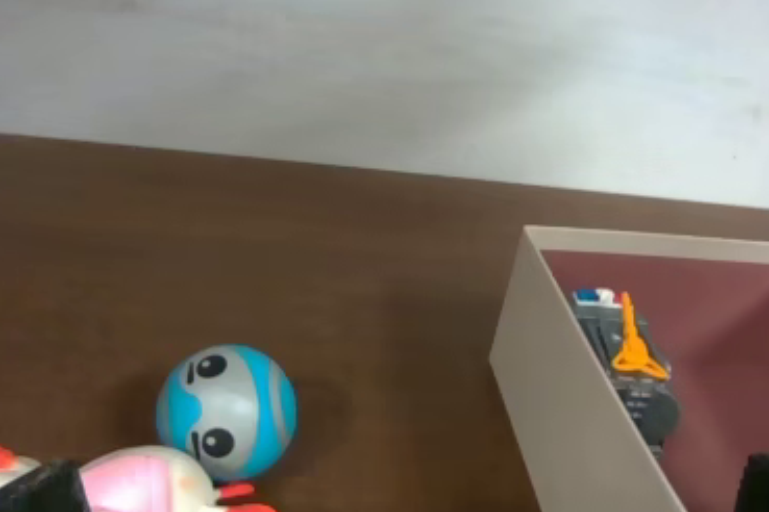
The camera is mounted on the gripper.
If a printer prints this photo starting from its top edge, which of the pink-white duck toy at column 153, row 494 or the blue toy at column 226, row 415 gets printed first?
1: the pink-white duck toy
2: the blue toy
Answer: 2
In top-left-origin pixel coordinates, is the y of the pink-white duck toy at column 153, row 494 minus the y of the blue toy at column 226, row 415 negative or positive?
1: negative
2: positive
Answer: 2
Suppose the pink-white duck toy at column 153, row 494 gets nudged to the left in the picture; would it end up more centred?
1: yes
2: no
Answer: 2
